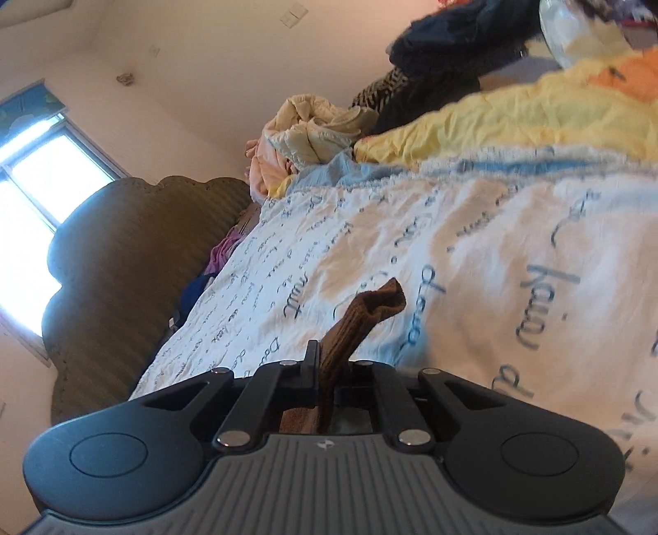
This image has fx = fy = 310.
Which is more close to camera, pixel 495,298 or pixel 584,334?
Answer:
pixel 584,334
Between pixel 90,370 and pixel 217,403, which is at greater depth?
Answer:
pixel 90,370
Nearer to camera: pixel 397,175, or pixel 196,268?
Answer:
pixel 397,175
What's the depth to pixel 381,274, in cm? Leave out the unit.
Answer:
20.3
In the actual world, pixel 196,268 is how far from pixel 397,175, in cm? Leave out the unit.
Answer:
148.8
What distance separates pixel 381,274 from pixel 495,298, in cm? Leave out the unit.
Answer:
9.2
